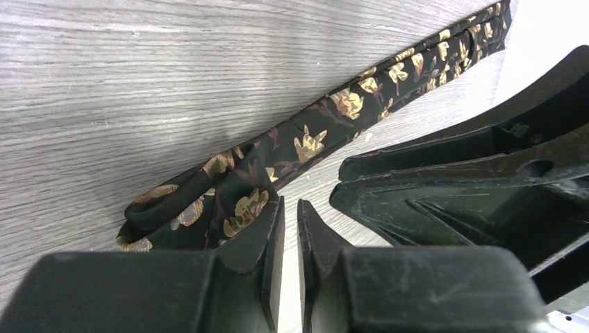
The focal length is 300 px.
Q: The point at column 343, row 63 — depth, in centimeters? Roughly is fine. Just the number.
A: 22
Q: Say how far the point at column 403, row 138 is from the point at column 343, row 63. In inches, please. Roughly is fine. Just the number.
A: 6
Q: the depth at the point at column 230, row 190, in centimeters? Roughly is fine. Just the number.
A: 13
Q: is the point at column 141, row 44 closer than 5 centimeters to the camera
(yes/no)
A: No.
